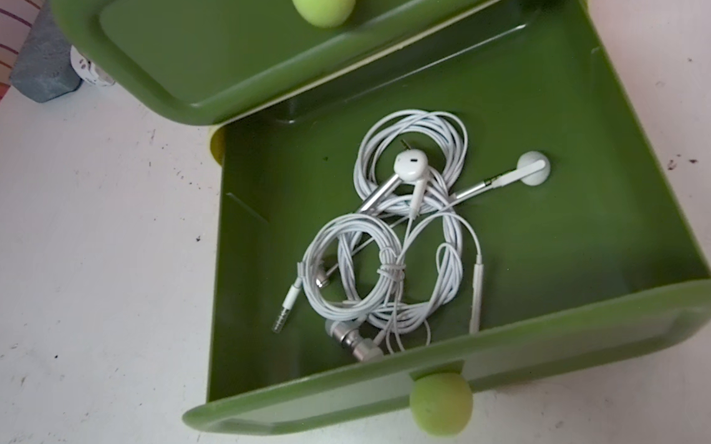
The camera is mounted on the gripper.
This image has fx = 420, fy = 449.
the surface at [203, 344] camera range (m) ... 0.27
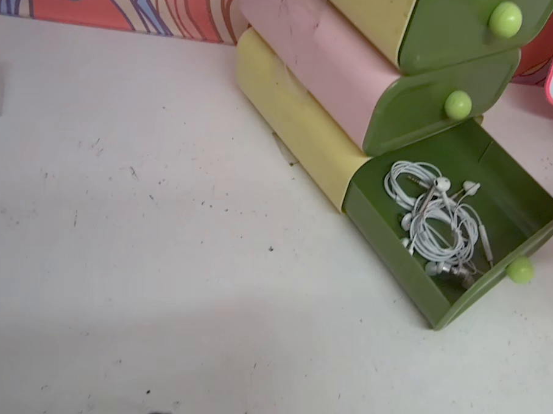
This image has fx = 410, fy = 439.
the surface at [167, 157] camera range (m) ... 0.41
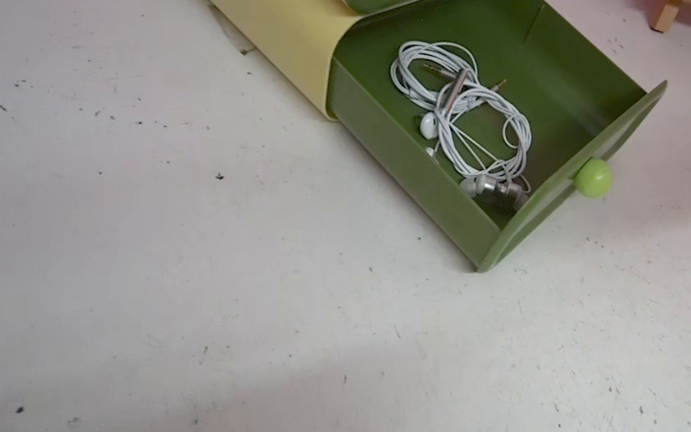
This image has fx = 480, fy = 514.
the surface at [289, 78] camera range (m) ... 0.31
